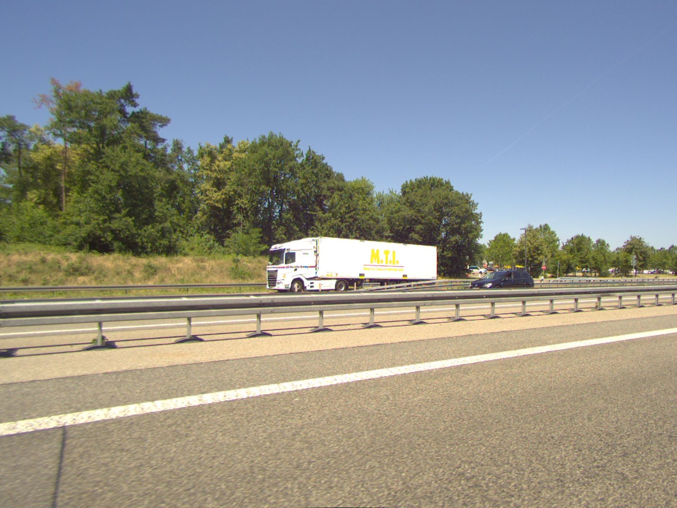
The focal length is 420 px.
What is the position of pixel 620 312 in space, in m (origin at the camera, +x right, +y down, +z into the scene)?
(8.02, 1.60, 11.63)

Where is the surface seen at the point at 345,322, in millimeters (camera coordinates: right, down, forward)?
(153, 1474, 9316)

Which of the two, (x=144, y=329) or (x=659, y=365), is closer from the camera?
(x=659, y=365)

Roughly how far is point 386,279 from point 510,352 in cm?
2947

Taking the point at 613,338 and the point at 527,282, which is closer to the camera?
the point at 613,338

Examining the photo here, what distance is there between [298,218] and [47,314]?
47.6 meters

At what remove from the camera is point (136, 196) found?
45.7m

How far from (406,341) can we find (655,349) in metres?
4.22

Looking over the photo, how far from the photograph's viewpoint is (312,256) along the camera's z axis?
104ft

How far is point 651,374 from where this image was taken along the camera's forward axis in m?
5.41

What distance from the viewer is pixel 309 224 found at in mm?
54252

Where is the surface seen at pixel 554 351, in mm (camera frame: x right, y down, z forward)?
(3483, 1509, 6637)

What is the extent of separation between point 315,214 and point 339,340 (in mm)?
48892

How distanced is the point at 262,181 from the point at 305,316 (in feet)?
123

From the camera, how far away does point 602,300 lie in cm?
1600

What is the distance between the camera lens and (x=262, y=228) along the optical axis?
48958 mm

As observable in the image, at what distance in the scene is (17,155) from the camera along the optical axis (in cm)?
5407

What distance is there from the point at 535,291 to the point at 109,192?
40.2m

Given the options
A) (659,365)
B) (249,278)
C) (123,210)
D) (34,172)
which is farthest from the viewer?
(34,172)

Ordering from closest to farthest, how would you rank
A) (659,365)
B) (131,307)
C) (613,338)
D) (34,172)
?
1. (659,365)
2. (131,307)
3. (613,338)
4. (34,172)

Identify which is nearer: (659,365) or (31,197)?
(659,365)

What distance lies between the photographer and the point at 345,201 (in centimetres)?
4754

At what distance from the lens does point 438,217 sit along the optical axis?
5971cm
